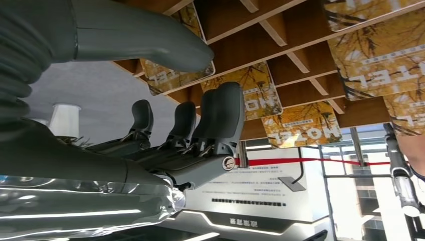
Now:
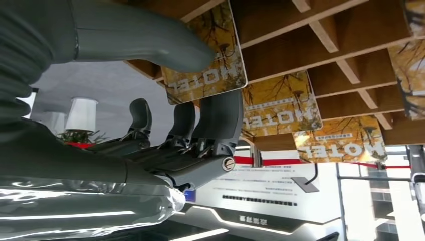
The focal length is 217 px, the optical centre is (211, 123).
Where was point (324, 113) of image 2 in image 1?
[285, 101]
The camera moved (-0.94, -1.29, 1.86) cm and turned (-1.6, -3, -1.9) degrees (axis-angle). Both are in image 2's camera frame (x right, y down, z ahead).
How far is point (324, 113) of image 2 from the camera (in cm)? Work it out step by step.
In image 1: (285, 101)
Lens distortion: small
Corrected for the turn = (285, 101) rotated by (1.6, 3, 1.9) degrees = (299, 97)
Shift in x = 299 − 324 = -25 px
Pixels from centre = 299 − 211 = 88 px
Depth = (focal length × move right − pixels from centre × move ahead) / shift = (217 × (-0.94) − 88 × 1.86) / (-25) = (-203.98 − 163.68) / (-25) = -367.66 / (-25) = 14.7 cm
